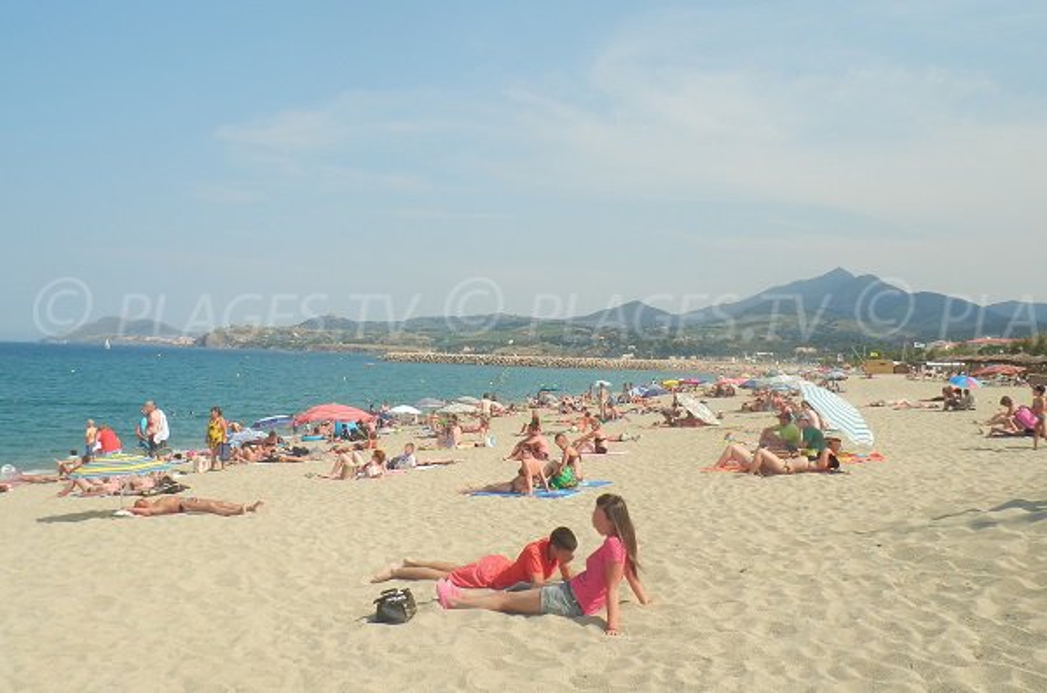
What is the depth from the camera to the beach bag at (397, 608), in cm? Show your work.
Edges: (374, 605), (416, 605)
Real size parallel to the image plane ≈ 28.0 cm
Size in the image = 416 - 374 = 42 px
Focal length ≈ 800 px
Depth = focal length · real size / size in the image = 800 · 28.0 / 42 = 533.3 cm
